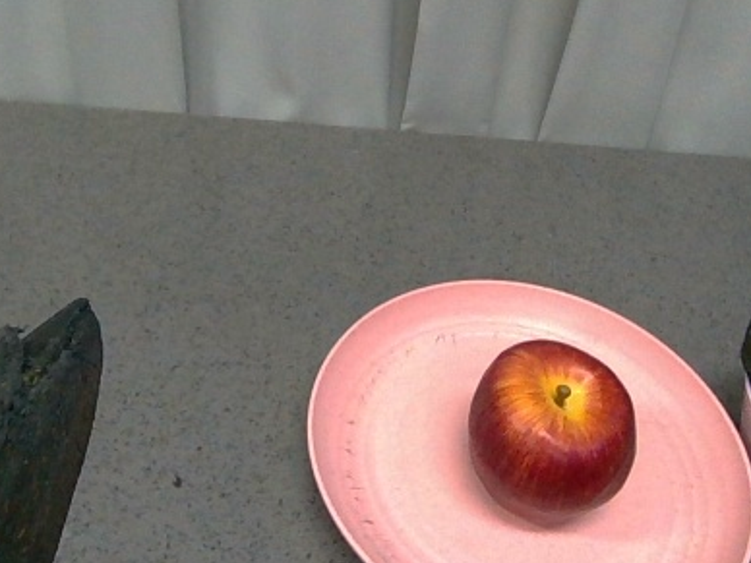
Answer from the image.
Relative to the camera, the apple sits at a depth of 13.6 inches.
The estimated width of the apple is 3.0 inches.
